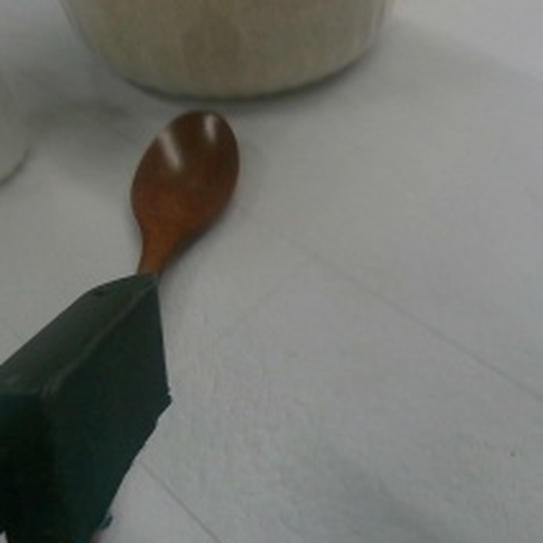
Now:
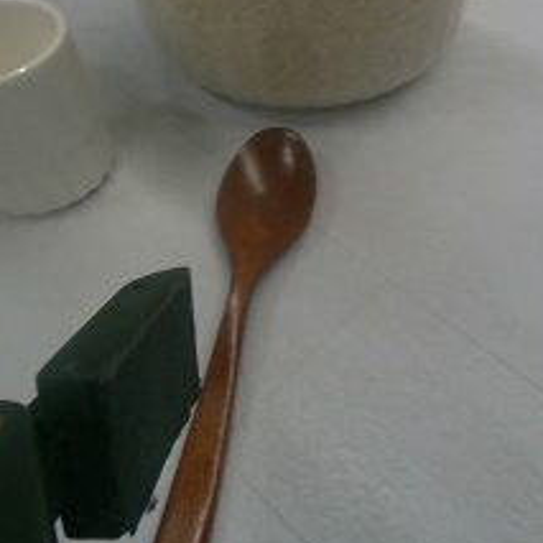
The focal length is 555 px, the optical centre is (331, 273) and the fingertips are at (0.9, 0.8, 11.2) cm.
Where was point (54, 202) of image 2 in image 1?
out of view
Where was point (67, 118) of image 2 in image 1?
out of view
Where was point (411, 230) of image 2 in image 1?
[340, 208]
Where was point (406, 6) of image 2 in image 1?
out of view
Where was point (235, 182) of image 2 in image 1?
[154, 164]
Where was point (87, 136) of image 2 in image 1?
out of view
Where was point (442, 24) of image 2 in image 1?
[367, 7]
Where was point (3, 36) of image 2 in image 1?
out of view
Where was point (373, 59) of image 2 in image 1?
[296, 39]
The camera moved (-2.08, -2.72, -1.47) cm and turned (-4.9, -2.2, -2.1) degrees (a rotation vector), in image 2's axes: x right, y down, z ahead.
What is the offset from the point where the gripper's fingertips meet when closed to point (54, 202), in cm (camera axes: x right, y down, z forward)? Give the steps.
Match in image 1: out of view, so can't triangulate
Estimated depth ~ 23.5 cm
Right of the camera = (x - centre x) * depth / focal length = (54 - 331) * 23.5 / 555 = -11.7 cm
Down from the camera = (y - centre y) * depth / focal length = (202 - 273) * 23.5 / 555 = -3.0 cm
From the fingertips = (right, down, depth) - fingertips = (-11.7, -3.0, 23.5) - (0.9, 0.8, 11.2) = (-12.6, -3.8, 12.3) cm
Would the fingertips close on that exact spot? no
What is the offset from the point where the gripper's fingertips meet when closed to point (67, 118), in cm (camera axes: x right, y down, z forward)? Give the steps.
Match in image 1: out of view, so can't triangulate
Estimated depth ~ 21.5 cm
Right of the camera = (x - centre x) * depth / focal length = (67 - 331) * 21.5 / 555 = -10.2 cm
Down from the camera = (y - centre y) * depth / focal length = (118 - 273) * 21.5 / 555 = -6.0 cm
From the fingertips = (right, down, depth) - fingertips = (-10.2, -6.0, 21.5) - (0.9, 0.8, 11.2) = (-11.1, -6.8, 10.3) cm
Would the fingertips close on that exact spot? no
